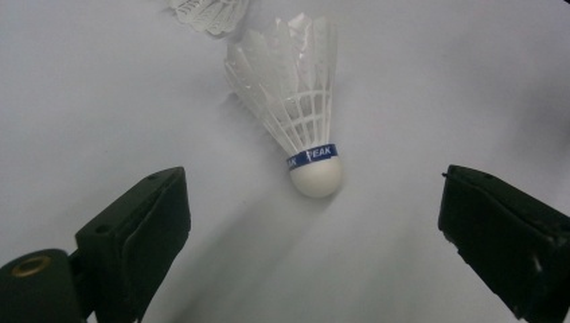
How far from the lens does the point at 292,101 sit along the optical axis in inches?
5.39

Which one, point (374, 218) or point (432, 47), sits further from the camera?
point (432, 47)

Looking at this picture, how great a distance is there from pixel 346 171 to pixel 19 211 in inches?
6.17

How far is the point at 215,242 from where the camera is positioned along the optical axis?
13.6 cm

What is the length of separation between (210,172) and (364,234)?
86 mm

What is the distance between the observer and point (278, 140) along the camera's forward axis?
0.476ft

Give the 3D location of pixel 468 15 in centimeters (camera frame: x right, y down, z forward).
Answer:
(16.6, -13.2, 26.2)

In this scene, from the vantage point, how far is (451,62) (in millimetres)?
228

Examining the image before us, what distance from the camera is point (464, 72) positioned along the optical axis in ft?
0.740

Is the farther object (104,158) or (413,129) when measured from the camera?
(413,129)

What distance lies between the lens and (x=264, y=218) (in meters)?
0.145

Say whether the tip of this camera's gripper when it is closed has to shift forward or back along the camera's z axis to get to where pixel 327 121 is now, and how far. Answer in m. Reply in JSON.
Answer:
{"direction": "forward", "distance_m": 0.032}

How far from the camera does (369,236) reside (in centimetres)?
15.2

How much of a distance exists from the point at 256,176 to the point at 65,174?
90 mm

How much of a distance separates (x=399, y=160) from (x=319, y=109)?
0.069 metres

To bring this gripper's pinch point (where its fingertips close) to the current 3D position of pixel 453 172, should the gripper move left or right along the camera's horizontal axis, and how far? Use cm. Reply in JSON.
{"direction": "right", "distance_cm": 3.7}

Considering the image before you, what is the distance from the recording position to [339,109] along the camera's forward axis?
0.610ft

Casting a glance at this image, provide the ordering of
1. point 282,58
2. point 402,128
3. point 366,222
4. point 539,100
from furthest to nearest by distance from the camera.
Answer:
point 539,100, point 402,128, point 366,222, point 282,58

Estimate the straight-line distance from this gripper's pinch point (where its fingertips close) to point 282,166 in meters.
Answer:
0.049

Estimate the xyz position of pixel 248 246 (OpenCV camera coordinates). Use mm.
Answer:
(-18, 40, 138)

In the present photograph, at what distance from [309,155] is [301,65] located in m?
0.042

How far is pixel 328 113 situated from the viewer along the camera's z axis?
14.6cm

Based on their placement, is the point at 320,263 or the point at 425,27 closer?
the point at 320,263

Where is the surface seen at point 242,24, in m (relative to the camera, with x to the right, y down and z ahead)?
(-0.030, -0.096, 0.205)

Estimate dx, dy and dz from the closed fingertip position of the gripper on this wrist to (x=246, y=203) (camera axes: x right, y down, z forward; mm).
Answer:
(-29, 14, 34)

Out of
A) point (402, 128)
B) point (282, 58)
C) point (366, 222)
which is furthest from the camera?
point (402, 128)

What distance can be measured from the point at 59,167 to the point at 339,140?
0.146 m
